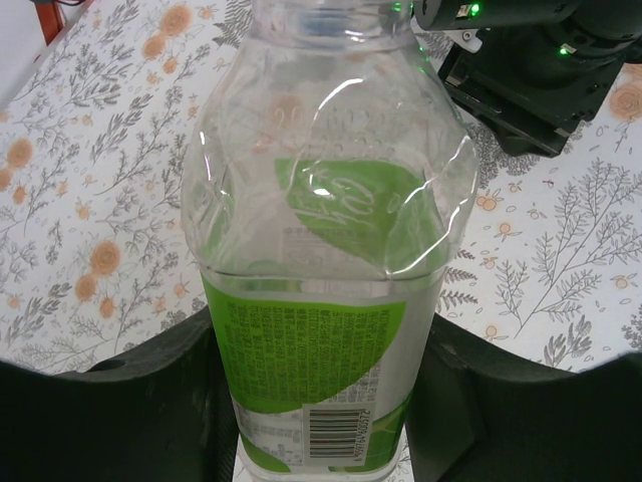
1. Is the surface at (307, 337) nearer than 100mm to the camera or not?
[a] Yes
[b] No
[a] Yes
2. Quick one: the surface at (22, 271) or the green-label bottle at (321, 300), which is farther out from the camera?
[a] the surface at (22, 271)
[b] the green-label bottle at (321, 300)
[a] the surface at (22, 271)
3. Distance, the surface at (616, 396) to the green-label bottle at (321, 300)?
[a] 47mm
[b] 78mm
[a] 47mm
